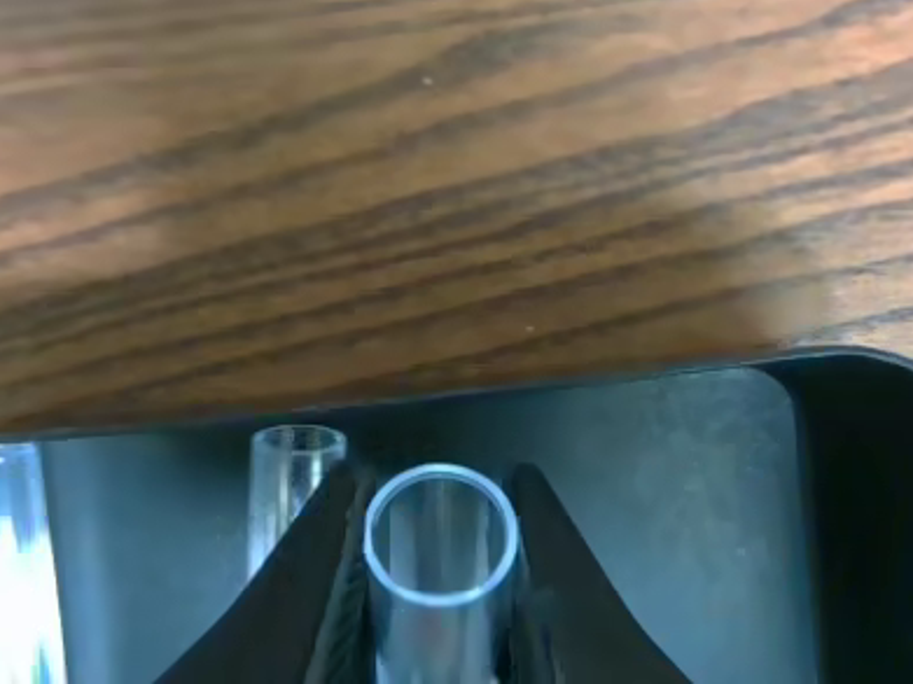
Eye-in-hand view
Input: Which way, and how far, should the hand shift sideways to be centered on the black tray @ (874, 454)? Reply in plain English.
Output: About 7.0 centimetres right.
Input: What's the distance to the black tray @ (874, 454) from the camera position? Reply in plain English.
Output: Looks like 12.6 centimetres.
